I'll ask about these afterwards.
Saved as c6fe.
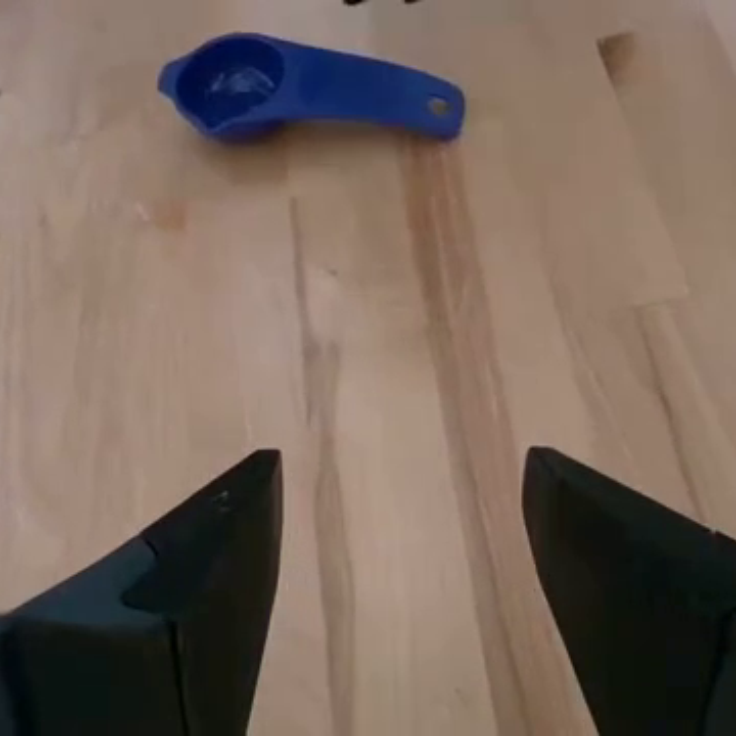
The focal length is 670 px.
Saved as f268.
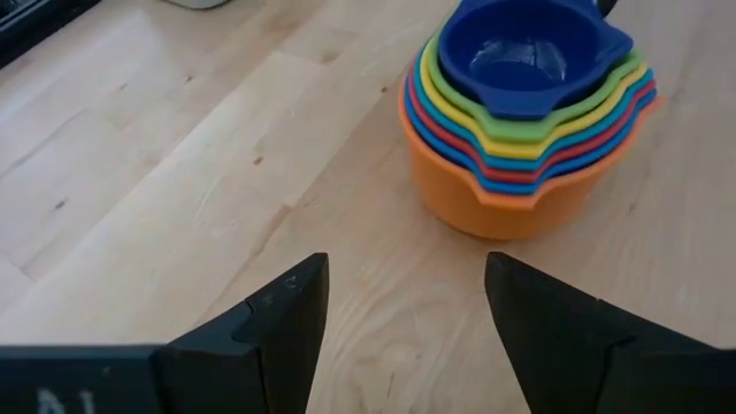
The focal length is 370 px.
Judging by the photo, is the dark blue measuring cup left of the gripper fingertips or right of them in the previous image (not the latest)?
Left.
